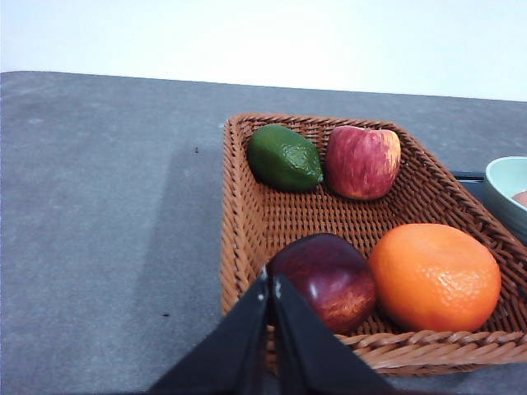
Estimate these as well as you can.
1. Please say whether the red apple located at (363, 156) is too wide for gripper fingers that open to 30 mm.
yes
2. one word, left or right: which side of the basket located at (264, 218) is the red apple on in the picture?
right
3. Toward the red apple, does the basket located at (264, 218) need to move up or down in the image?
up
